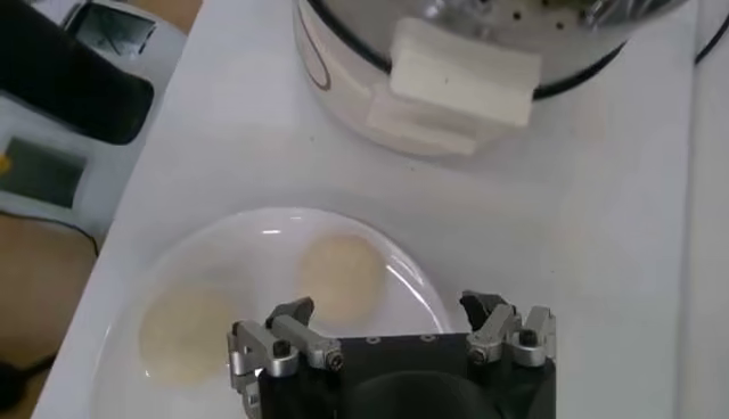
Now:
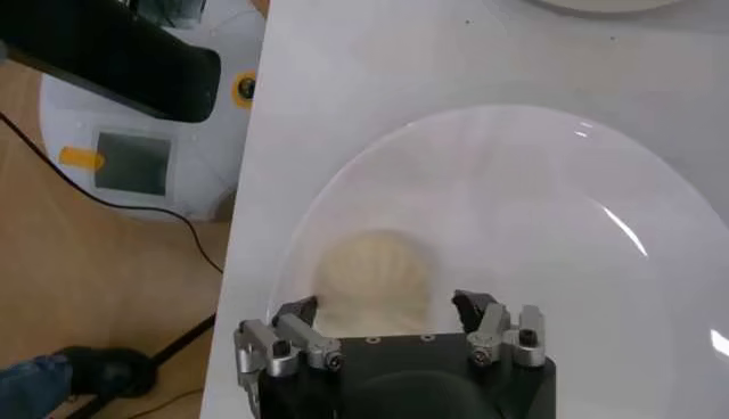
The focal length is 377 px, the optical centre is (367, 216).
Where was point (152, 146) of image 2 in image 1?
[66, 160]
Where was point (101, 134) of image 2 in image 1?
[14, 141]
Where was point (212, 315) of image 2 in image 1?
hidden
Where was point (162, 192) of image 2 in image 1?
[69, 206]
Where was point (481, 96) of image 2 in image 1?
[310, 194]
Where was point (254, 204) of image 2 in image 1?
[116, 253]
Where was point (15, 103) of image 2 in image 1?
out of view
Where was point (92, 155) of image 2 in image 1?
[0, 158]
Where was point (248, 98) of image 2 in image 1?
hidden
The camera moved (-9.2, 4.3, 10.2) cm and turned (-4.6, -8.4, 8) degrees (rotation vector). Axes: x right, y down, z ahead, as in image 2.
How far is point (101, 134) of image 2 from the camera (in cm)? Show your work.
In image 1: (14, 141)
Lens distortion: small
With the camera's turn undone = (14, 141) rotated by (4.6, 8.4, -8) degrees = (94, 161)
Shift in y = 161 - 134 = 27 px
Pixels from centre = 161 - 216 = -55 px
Depth = (focal length * move down - pixels from centre * move ahead) / shift = (377 * 4.3 - (-55) * 10.2) / 27 = (1621.1 - (-561)) / 27 = 2182.1 / 27 = 80.8 cm
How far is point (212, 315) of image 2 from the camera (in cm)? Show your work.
In image 1: hidden, so can't triangulate
Depth ≈ 100.6 cm
